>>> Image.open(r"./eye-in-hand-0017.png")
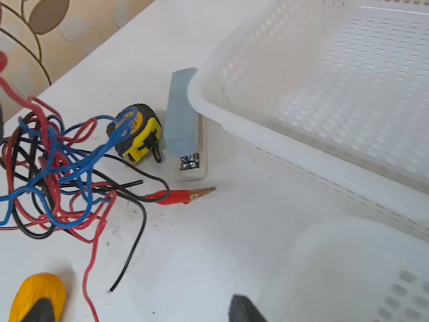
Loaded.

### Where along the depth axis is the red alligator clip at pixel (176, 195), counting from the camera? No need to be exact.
364 millimeters.

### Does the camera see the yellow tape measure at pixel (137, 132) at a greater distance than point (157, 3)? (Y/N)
N.

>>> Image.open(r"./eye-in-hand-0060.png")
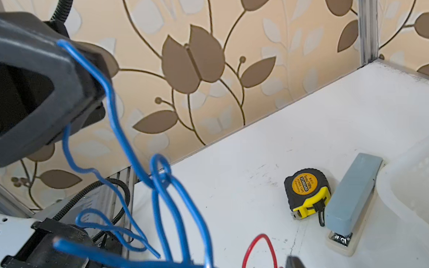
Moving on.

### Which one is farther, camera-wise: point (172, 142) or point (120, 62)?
Point (172, 142).

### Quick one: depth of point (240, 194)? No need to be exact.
476 millimeters.

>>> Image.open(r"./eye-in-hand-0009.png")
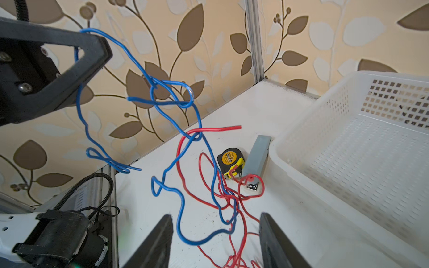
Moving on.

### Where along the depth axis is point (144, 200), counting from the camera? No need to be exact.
453 millimeters.

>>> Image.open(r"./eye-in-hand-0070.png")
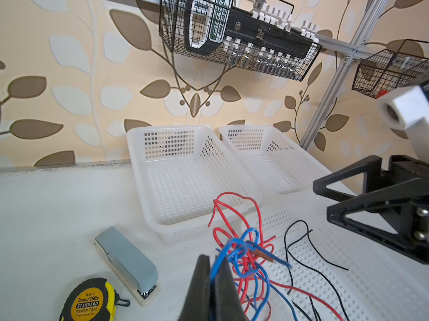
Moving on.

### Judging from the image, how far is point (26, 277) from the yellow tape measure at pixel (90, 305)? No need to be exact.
142 millimeters.

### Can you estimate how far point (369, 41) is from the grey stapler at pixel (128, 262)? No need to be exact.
976 millimeters.

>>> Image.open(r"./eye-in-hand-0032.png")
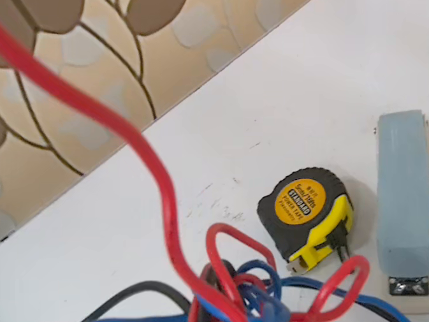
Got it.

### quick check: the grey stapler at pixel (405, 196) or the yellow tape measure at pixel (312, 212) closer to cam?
The grey stapler.

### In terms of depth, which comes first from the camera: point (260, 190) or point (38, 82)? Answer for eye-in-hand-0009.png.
Point (38, 82).

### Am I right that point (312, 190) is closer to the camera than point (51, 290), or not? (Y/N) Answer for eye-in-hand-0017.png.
N.

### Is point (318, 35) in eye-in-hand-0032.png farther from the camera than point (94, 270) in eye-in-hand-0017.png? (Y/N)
Y.

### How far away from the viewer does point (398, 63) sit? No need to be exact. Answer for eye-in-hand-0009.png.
353 millimeters.

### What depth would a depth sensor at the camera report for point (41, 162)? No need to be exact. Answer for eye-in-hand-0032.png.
577 millimeters.

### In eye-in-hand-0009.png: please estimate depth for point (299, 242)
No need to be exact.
288 millimeters.

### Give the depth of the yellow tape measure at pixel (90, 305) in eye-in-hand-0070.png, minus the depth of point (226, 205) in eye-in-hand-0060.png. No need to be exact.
-191 millimeters.

